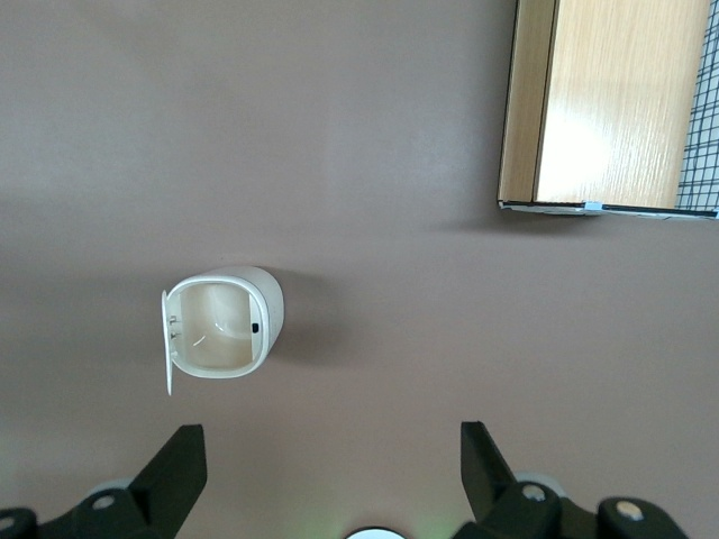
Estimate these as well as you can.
pixel of the trash can = (223,323)
point (136,110) camera range (centimeters) = 62
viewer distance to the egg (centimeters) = no egg in view
depth reading for the wooden box (centimeters) = 46
d(point (333,33), point (354,28)) (centimeters) = 3
